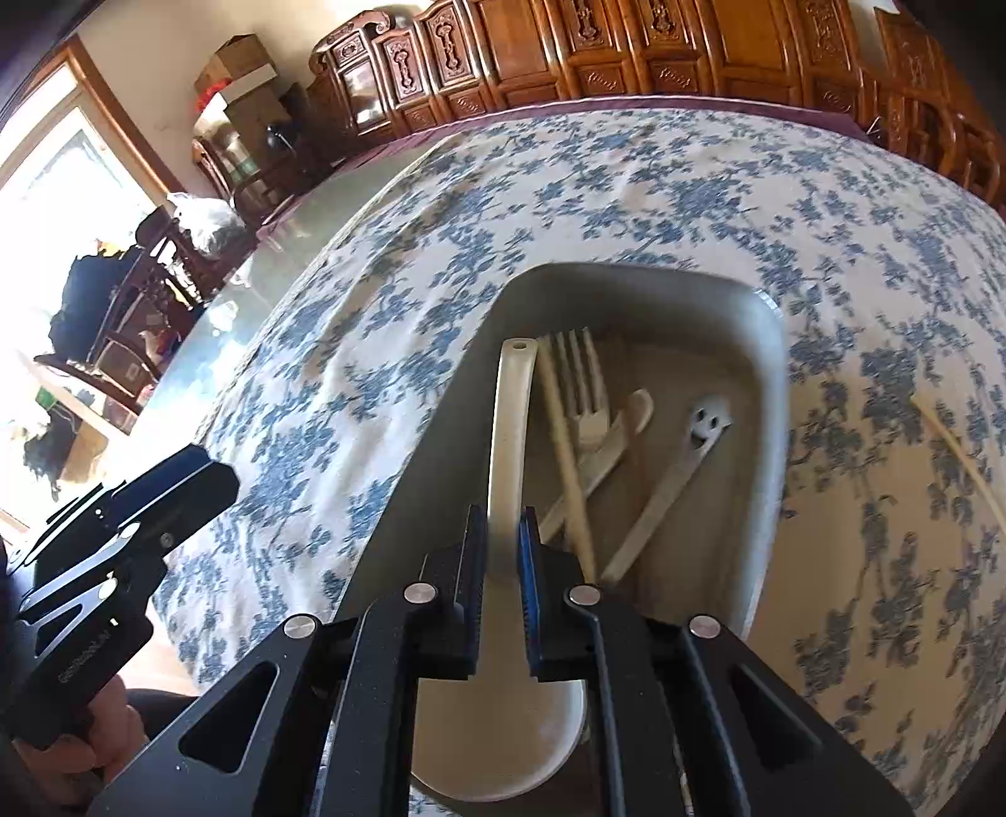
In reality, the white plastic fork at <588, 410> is 1.9 cm wide.
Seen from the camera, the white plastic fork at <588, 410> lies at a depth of 16.8 cm.
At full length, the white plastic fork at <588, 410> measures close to 5.6 cm.
